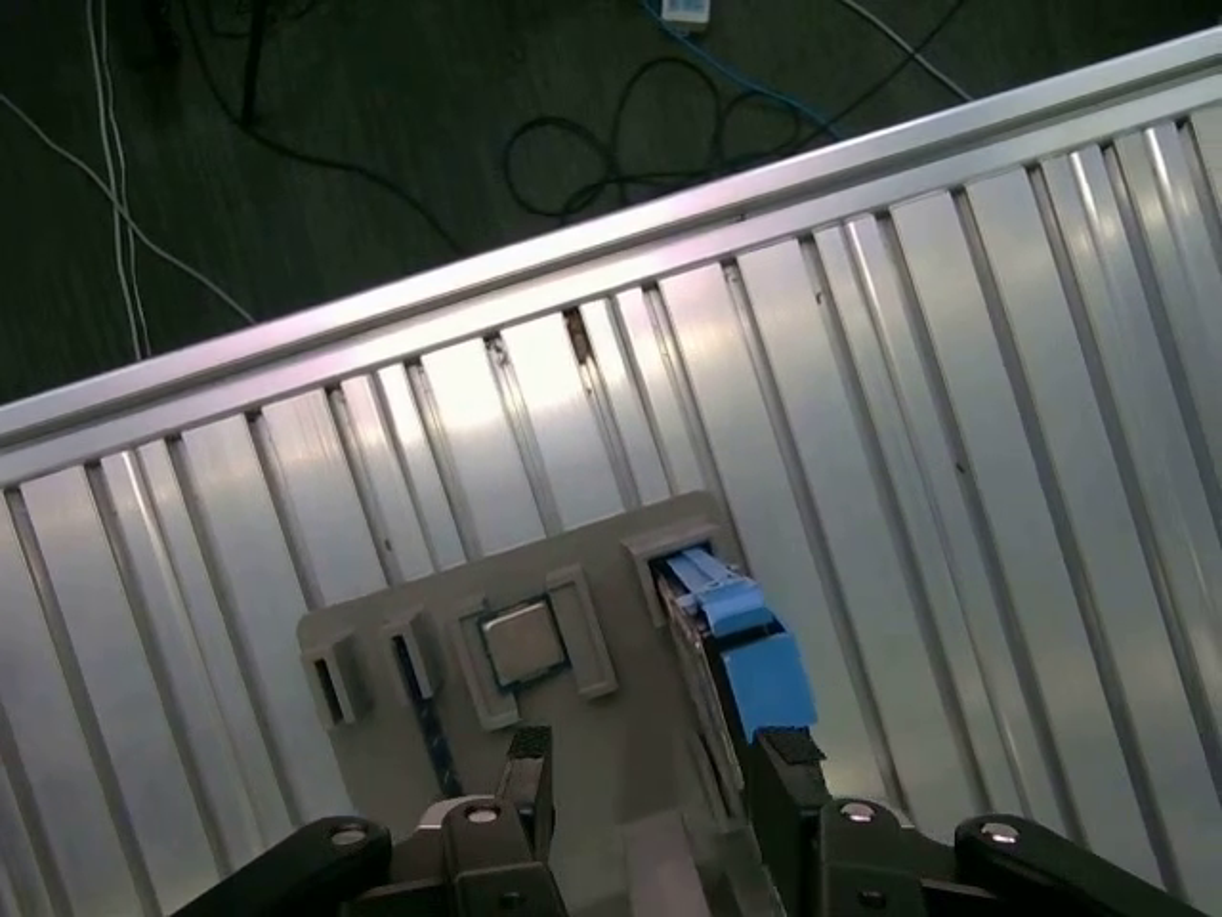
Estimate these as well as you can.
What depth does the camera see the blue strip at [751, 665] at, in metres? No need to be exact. 0.21
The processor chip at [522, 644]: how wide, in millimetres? 33
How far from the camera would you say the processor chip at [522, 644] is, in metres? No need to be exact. 0.35
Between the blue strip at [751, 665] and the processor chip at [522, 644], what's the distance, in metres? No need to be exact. 0.16
